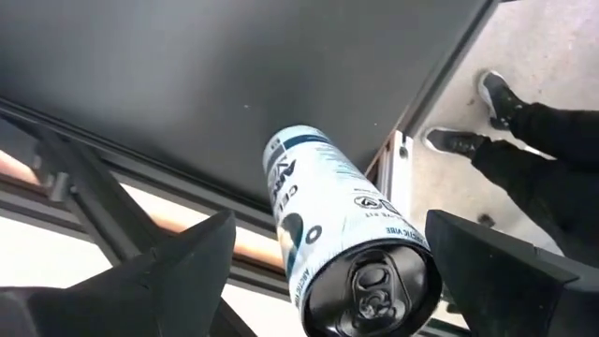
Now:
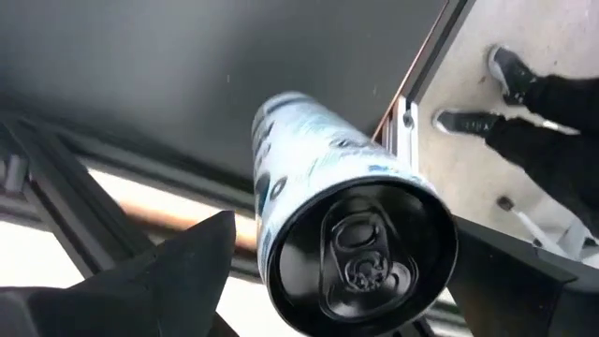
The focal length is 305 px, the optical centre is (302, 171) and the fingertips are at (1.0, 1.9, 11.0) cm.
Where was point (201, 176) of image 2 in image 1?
[221, 194]
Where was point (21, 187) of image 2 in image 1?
[64, 199]
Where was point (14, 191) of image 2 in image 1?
[58, 202]
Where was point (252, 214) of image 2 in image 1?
[273, 236]
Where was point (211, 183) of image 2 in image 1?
[231, 201]
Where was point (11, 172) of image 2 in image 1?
[58, 185]
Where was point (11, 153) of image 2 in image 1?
[57, 167]
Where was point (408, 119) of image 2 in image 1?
[403, 151]
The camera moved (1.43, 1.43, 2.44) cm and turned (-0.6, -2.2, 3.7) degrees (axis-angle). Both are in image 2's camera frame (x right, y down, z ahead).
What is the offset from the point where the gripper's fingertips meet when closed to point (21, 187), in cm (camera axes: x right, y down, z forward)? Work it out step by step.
In image 1: (64, 199)
Lens distortion: small
With the camera's turn undone = (64, 199) rotated by (0.6, 2.2, -3.7) degrees = (85, 210)
Disparity in x = 85 - 21 = 64 px
Pixels from centre = 85 - 302 = -217 px
Depth = (focal length × move right - pixels from centre × move ahead) / disparity = (305 × 1.43 - (-217) × 2.44) / 64 = (436.15 - (-529.48)) / 64 = 965.63 / 64 = 15.1 cm
Right of the camera ≈ -14.1 cm
Down from the camera ≈ 0.8 cm
From the fingertips = (right, down, depth) - fingertips = (-14.1, 0.8, 15.1) - (1.0, 1.9, 11.0) = (-15.1, -1.1, 4.1) cm
Is that point where the fingertips would close? no
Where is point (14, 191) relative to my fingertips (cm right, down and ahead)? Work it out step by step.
In image 1: (58, 202)
Lens distortion: small
With the camera's turn undone = (58, 202) rotated by (0.6, 2.2, -3.7) degrees = (79, 213)
Disparity in x = 79 - 14 = 65 px
Pixels from centre = 79 - 302 = -223 px
Depth = (focal length × move right - pixels from centre × move ahead) / disparity = (305 × 1.43 - (-223) × 2.44) / 65 = (436.15 - (-544.12)) / 65 = 980.27 / 65 = 15.1 cm
Right of the camera ≈ -14.5 cm
Down from the camera ≈ 1.0 cm
From the fingertips = (right, down, depth) - fingertips = (-14.5, 1.0, 15.1) - (1.0, 1.9, 11.0) = (-15.5, -0.9, 4.1) cm
Is that point where the fingertips would close? no
